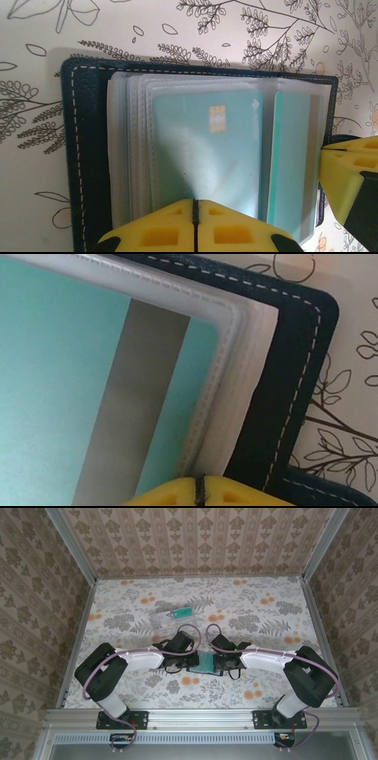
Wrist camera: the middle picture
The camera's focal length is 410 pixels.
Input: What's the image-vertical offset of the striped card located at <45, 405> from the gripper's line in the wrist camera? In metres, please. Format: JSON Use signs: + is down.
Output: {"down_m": -0.021}
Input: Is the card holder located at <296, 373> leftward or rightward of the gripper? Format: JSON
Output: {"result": "right"}
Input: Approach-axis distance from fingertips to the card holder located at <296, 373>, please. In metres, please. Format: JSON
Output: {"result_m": 0.007}
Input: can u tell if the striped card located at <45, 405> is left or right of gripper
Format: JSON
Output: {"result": "left"}
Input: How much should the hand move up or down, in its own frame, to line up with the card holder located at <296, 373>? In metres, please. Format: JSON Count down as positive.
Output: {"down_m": -0.028}
